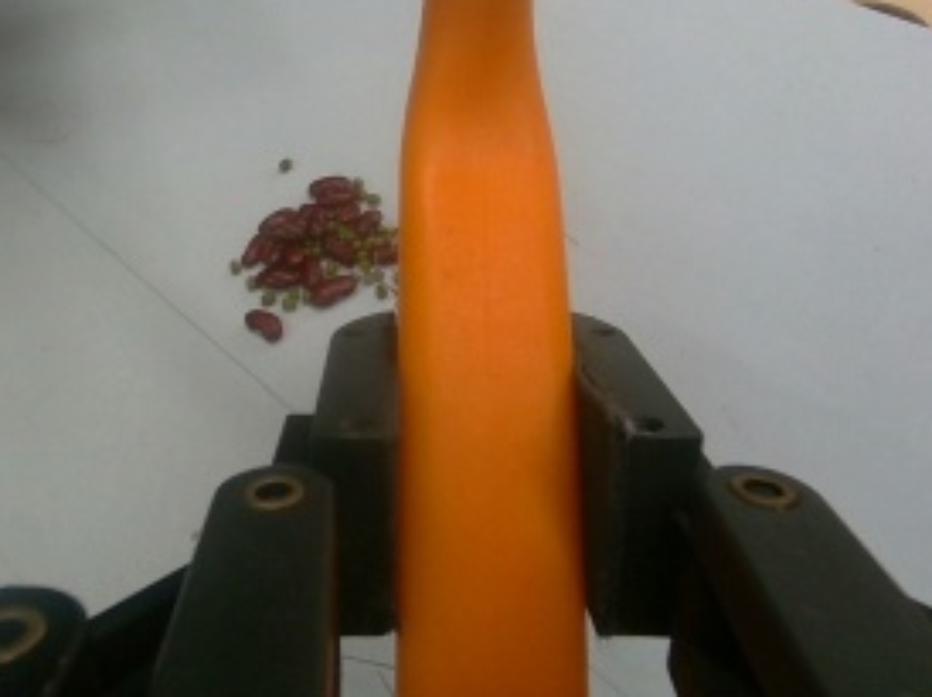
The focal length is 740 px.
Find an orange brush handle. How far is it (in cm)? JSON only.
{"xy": [491, 555], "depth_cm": 8.2}
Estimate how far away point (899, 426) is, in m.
0.218
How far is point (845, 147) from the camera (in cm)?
27.9
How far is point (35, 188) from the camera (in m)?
0.309
